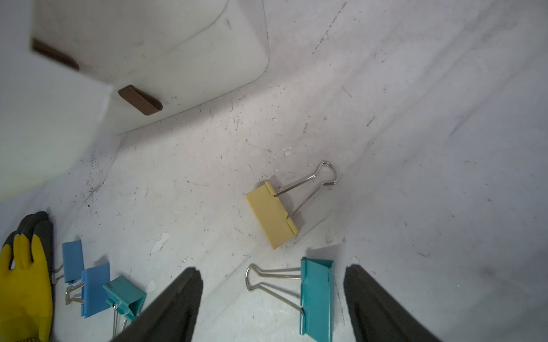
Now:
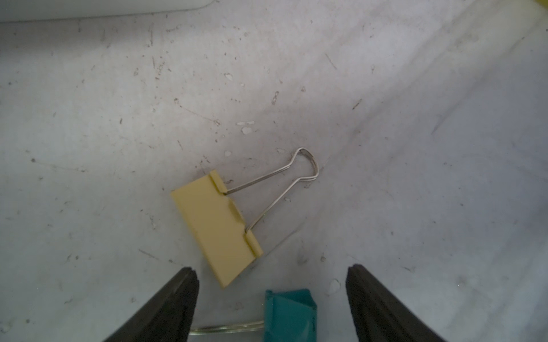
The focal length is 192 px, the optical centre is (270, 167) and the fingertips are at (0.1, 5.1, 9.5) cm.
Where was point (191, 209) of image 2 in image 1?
[256, 204]
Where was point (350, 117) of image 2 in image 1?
[365, 132]
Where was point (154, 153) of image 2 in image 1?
[238, 173]
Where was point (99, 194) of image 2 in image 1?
[214, 197]
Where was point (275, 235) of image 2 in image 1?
[309, 222]
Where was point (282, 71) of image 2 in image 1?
[309, 108]
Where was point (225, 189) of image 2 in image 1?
[274, 192]
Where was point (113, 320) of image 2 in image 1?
[224, 263]
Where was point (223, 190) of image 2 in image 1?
[273, 193]
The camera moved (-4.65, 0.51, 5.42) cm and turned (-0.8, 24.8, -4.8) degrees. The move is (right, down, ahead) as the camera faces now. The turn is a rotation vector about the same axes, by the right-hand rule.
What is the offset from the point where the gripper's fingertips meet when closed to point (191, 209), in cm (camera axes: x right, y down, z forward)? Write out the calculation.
In image 1: (256, 204)
Lens distortion: small
With the camera's turn undone = (256, 204) rotated by (0.8, -24.8, 4.8) degrees = (160, 201)
Shift in x = 160 − 191 = -31 px
Pixels from centre = 160 − 270 = -110 px
Depth = (focal length × move right − pixels from centre × move ahead) ÷ shift = (192 × (-4.65) − (-110) × 5.42) ÷ (-31) = (-892.8 − (-596.2)) ÷ (-31) = -296.6 ÷ (-31) = 9.6 cm
Right of the camera ≈ -3.9 cm
Down from the camera ≈ 1.9 cm
From the fingertips = (right, down, depth) − fingertips = (-3.9, 1.9, 9.6) − (0.1, 5.1, 9.5) = (-4.0, -3.2, 0.1) cm
Between the fingers? no
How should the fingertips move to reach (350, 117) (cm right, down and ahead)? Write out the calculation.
In image 1: (365, 132)
Lens distortion: small
With the camera's turn undone = (365, 132) rotated by (0.8, -24.8, 4.8) degrees = (278, 137)
Shift in x = 278 − 350 = -72 px
Pixels from centre = 278 − 270 = 8 px
Depth = (focal length × move right − pixels from centre × move ahead) ÷ shift = (192 × (-4.65) − 8 × 5.42) ÷ (-72) = (-892.8 − 43.36) ÷ (-72) = -936.16 ÷ (-72) = 13.0 cm
Right of the camera ≈ 5.5 cm
Down from the camera ≈ -3.2 cm
From the fingertips = (right, down, depth) − fingertips = (5.5, -3.2, 13.0) − (0.1, 5.1, 9.5) = (5.4, -8.3, 3.5) cm
Between the fingers? no
